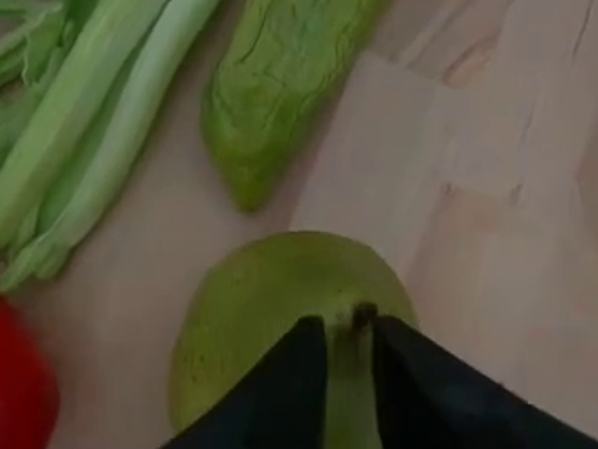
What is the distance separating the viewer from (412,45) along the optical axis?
0.725 ft

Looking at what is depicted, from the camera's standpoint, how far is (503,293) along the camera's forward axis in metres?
0.213

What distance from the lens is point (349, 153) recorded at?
0.214m

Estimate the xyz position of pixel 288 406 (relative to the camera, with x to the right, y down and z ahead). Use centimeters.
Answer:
(-0.1, 2.2, 6.9)

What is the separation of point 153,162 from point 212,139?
0.032m

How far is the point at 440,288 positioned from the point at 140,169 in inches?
4.55

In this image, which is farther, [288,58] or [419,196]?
[419,196]

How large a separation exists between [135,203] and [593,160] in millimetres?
172

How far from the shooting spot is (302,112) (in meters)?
0.183

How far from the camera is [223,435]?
0.061 m

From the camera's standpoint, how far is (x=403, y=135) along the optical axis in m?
0.217

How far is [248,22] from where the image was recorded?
0.178 metres

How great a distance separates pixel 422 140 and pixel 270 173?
0.062 meters

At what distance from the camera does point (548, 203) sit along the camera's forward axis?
218mm

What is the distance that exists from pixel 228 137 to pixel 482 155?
0.097m

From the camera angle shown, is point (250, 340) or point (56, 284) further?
point (56, 284)

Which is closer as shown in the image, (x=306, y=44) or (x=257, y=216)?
(x=306, y=44)

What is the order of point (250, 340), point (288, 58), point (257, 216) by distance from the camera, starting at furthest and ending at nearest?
point (257, 216) > point (288, 58) > point (250, 340)

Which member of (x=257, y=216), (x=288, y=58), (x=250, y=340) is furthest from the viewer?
(x=257, y=216)

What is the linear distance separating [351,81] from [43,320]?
0.453 feet

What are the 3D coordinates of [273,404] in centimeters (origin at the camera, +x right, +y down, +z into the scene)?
(-0.3, 2.2, 6.9)

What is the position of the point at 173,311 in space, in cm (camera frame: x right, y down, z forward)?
(-4.4, 3.0, 20.1)

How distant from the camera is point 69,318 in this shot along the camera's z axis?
0.650ft
